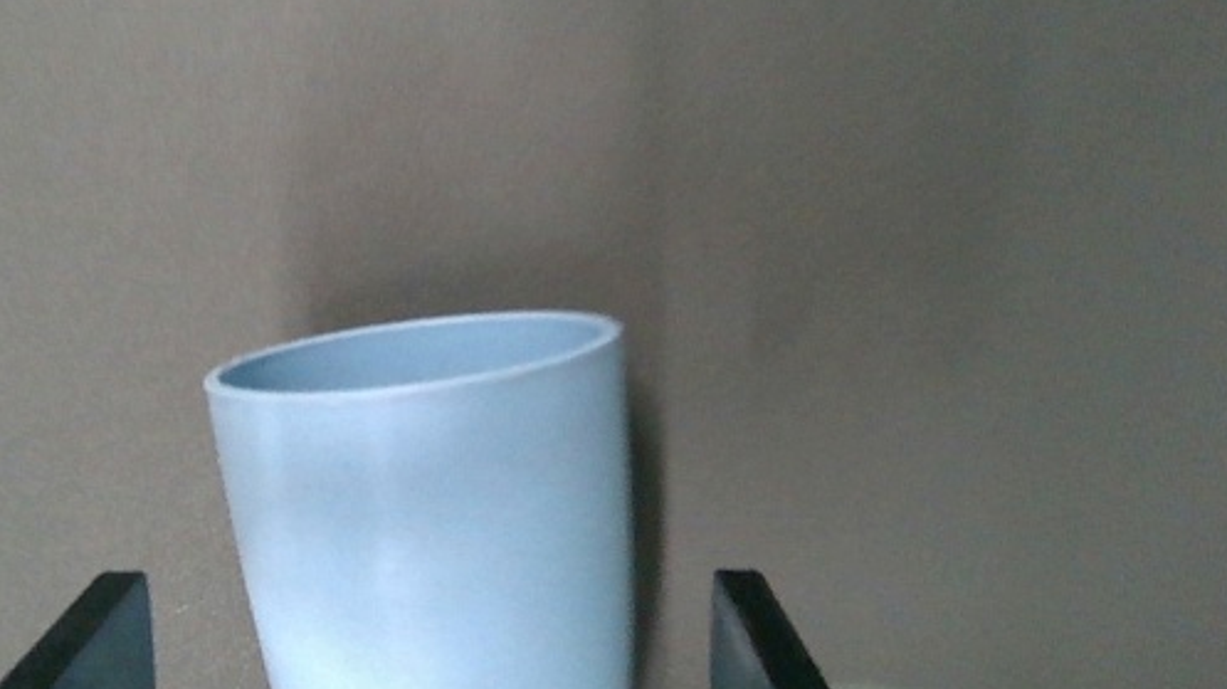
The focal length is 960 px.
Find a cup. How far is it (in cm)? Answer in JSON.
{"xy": [428, 472], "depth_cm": 15.6}
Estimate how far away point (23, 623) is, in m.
0.219
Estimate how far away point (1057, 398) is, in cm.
22.3
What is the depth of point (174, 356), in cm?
22.2
